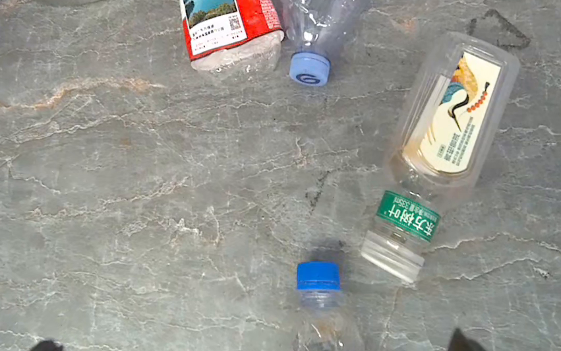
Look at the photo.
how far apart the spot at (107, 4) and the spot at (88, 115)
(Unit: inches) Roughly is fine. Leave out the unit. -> 4
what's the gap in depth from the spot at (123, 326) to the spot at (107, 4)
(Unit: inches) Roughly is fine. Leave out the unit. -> 2
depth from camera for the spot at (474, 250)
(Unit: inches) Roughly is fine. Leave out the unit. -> 14
